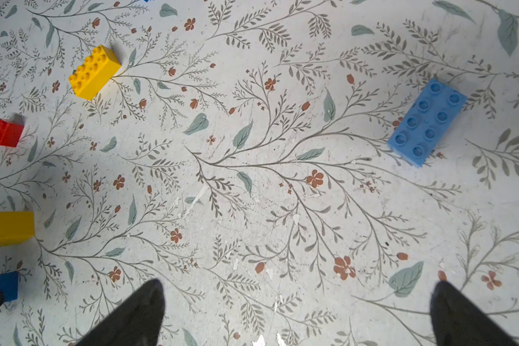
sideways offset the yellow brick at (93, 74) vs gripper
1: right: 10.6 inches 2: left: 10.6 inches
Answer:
2
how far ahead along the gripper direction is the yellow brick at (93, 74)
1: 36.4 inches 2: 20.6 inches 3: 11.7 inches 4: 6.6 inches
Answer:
3
